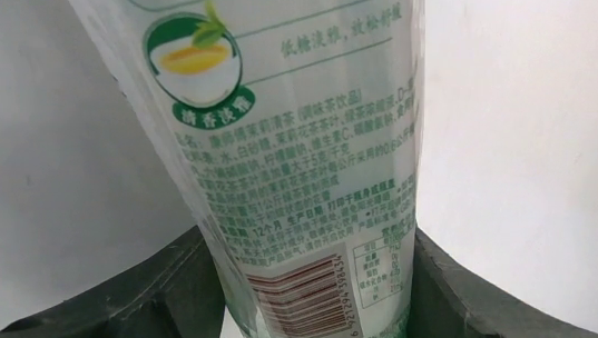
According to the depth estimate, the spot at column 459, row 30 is 0.185 m from the camera.
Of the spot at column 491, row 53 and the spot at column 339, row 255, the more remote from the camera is the spot at column 491, row 53.
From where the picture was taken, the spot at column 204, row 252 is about 0.120 m away.
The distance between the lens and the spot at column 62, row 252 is 0.141 m.
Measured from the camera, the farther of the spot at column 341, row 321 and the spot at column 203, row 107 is the spot at column 341, row 321.
